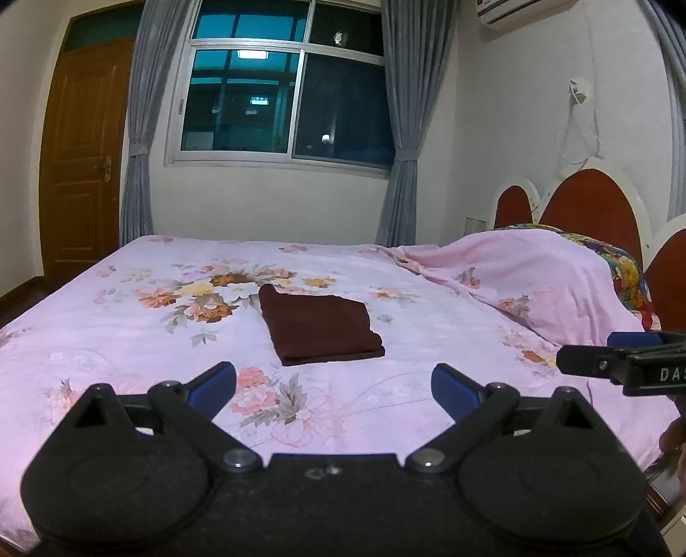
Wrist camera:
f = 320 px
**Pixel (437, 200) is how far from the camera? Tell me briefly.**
The range from the camera to pixel (437, 200) is 2.283 m.

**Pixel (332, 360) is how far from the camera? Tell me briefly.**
The range from the camera to pixel (332, 360) is 0.549 m.

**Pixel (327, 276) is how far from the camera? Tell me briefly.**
The range from the camera to pixel (327, 276) is 1.027 m.

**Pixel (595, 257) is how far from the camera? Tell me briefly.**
The range from the camera to pixel (595, 257) is 0.690 m.

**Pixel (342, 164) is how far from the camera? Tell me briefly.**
The range from the camera to pixel (342, 164) is 2.119 m.

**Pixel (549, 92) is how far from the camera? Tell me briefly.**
The range from the camera to pixel (549, 92) is 1.154 m.

